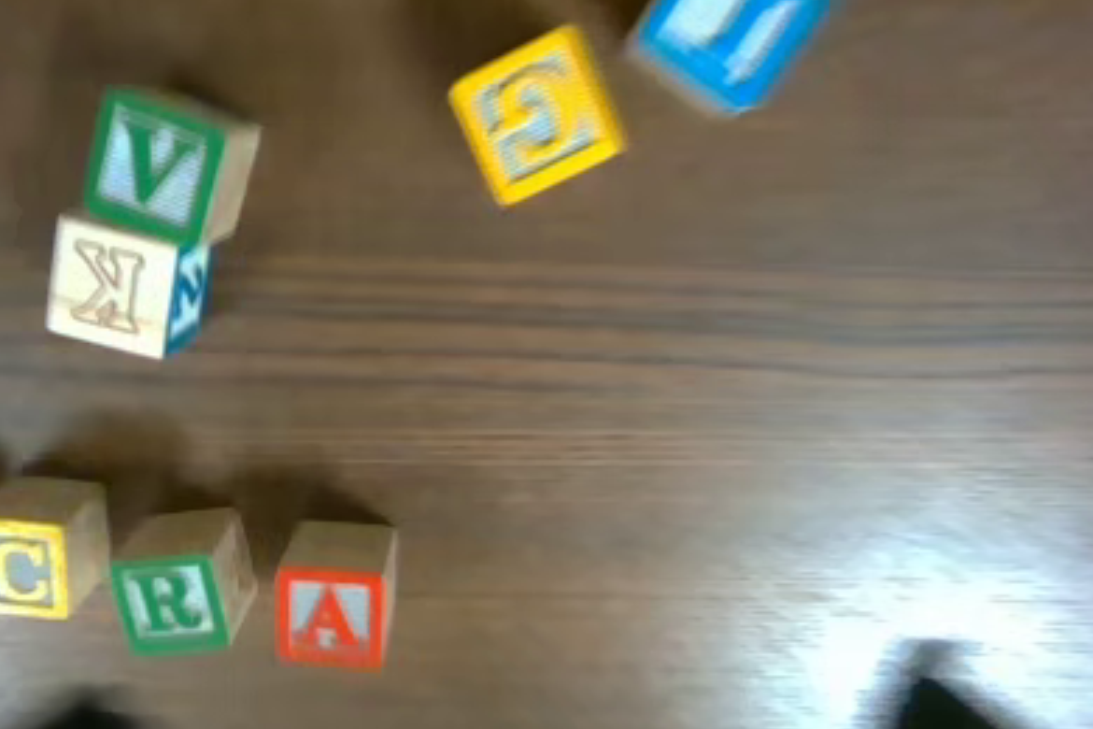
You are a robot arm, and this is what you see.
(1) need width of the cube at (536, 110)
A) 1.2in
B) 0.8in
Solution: A) 1.2in
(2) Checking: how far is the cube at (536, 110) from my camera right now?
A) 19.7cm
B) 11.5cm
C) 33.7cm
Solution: A) 19.7cm
